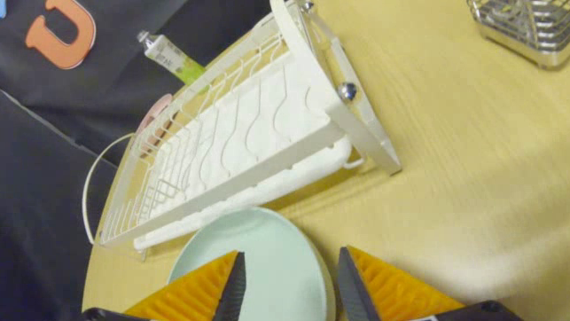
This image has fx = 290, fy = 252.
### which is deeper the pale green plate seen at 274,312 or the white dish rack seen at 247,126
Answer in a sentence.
In terms of distance to the camera, between the pale green plate seen at 274,312 and the white dish rack seen at 247,126 the larger belongs to the white dish rack.

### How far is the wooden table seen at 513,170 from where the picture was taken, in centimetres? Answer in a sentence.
The camera sees the wooden table seen at 513,170 at a depth of 12.5 cm.

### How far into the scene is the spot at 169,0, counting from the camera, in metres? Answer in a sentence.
The estimated depth of the spot at 169,0 from the camera is 0.639 m.

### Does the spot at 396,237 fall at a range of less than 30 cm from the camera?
yes

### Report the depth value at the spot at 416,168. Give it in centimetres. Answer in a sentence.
In camera coordinates, the spot at 416,168 has a depth of 17.6 cm.

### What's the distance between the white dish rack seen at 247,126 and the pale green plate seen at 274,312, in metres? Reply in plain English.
Straight-line distance, the white dish rack seen at 247,126 to the pale green plate seen at 274,312: 0.258 m.

